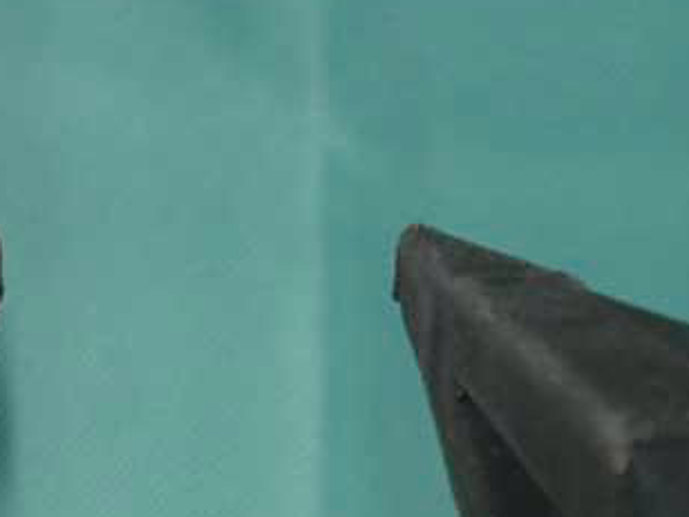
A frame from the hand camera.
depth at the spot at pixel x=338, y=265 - 24 centimetres
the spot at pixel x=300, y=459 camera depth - 24 centimetres
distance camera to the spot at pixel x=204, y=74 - 23 centimetres
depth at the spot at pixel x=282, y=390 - 24 centimetres
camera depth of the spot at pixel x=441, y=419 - 14 centimetres
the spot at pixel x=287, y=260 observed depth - 24 centimetres
